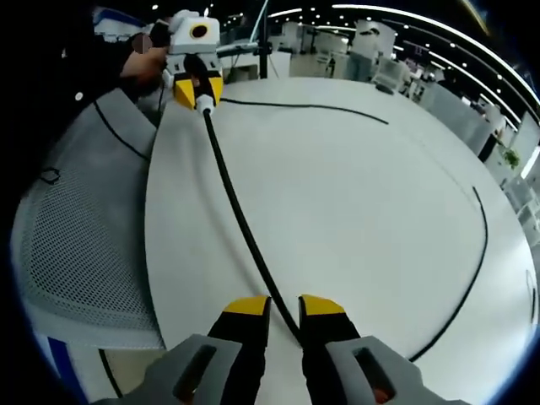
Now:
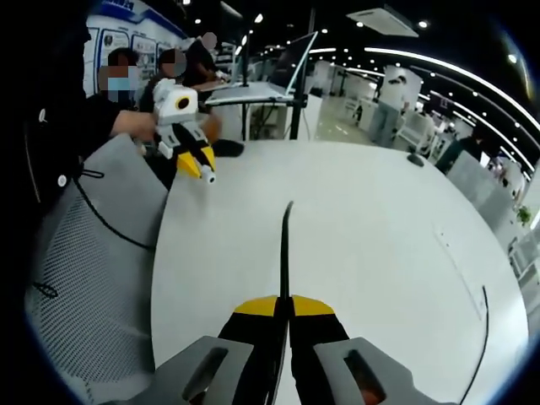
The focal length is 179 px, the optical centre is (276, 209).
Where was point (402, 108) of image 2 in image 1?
[376, 58]
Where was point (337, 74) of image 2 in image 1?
[307, 33]
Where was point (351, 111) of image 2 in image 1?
[323, 65]
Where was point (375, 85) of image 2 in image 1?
[346, 40]
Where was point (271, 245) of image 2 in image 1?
[247, 133]
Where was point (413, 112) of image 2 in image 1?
[387, 59]
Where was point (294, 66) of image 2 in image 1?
[255, 20]
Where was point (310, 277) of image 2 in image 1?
[283, 147]
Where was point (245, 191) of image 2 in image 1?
[222, 111]
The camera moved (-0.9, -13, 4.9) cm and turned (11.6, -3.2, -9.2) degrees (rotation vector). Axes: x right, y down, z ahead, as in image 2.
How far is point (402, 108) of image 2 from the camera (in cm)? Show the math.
Same point in image 1: (376, 58)
Lens distortion: too large to triangulate
Estimated depth ≈ 224.9 cm
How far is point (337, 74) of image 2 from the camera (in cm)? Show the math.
Same point in image 1: (307, 33)
Lens distortion: too large to triangulate
Estimated depth ≈ 402.8 cm
